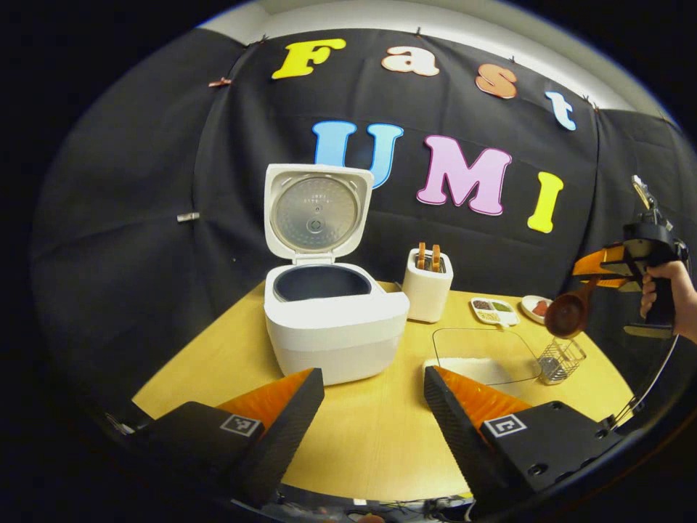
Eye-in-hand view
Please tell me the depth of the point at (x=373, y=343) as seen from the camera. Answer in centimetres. approximately 32.8cm
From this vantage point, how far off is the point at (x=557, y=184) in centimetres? approximately 61.1cm
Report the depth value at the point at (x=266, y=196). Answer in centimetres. approximately 44.0cm
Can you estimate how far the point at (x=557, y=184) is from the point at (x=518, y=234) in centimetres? approximately 33.1cm
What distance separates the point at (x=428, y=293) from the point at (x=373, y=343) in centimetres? approximately 27.7cm
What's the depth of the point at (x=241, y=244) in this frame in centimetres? approximately 85.0cm
